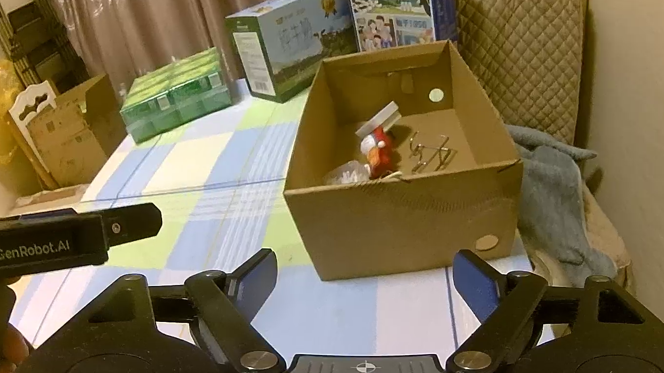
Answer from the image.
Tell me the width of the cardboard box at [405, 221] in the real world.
22.1 centimetres

